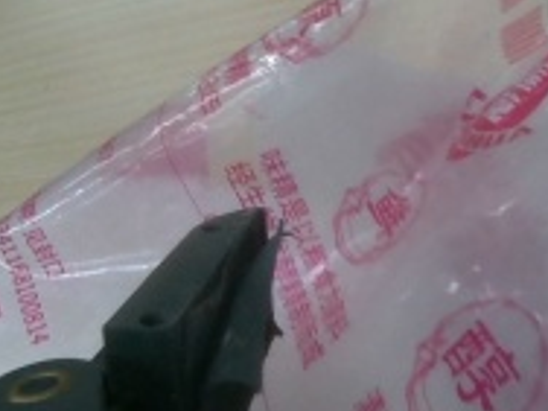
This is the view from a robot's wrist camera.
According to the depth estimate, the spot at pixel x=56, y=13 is 13.3 inches from the camera.
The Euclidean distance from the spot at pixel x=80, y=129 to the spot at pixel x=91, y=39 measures 2.5 inches.
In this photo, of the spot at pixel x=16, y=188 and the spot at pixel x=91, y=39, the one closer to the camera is the spot at pixel x=16, y=188.
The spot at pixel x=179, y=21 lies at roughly 11.0 inches from the camera.
